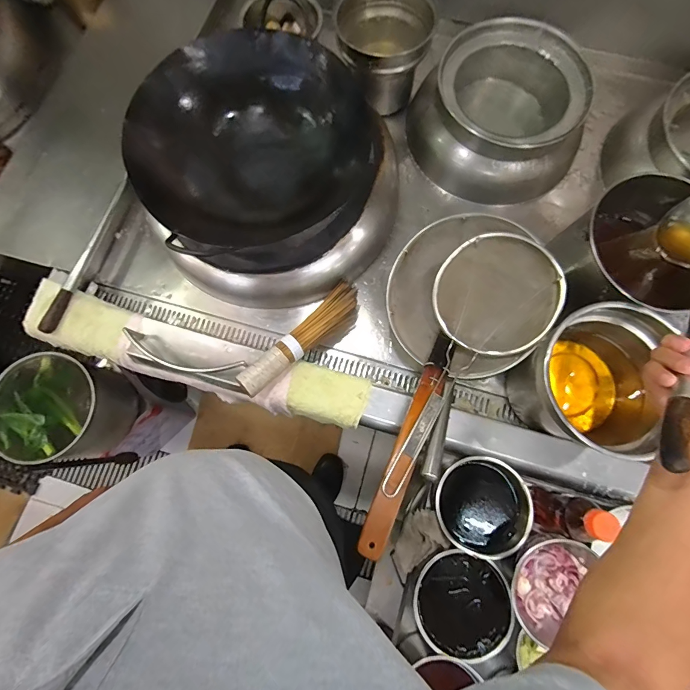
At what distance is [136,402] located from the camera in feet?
3.562

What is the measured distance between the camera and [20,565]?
251 millimetres

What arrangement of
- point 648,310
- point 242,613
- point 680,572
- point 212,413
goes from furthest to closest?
1. point 212,413
2. point 648,310
3. point 680,572
4. point 242,613

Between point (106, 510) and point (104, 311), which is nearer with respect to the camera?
point (106, 510)

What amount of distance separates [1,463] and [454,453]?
1642 millimetres

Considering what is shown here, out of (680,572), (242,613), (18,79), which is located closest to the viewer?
(242,613)

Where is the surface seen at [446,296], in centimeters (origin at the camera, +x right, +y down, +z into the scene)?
(19.3, -9.2, 70.9)

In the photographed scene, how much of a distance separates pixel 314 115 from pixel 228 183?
0.679 feet

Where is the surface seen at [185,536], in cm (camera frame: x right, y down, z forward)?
(-13.0, 15.7, 30.5)

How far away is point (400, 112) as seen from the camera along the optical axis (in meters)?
0.912

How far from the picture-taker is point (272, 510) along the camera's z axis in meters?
0.376

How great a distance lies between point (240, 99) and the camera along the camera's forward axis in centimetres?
73.1

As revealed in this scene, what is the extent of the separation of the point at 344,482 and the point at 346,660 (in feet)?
3.881

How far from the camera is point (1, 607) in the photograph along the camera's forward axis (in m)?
0.216

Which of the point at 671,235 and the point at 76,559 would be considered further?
the point at 671,235

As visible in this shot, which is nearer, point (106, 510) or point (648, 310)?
point (106, 510)

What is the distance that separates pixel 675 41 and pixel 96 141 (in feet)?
4.794

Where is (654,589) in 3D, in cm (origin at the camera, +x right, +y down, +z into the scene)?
(26.5, 21.0, 31.9)

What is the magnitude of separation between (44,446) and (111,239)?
20.77 inches

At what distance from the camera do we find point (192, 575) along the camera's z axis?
0.267m

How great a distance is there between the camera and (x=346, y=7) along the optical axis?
0.772 meters

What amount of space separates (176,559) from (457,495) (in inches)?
31.86

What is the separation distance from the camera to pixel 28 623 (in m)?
0.207
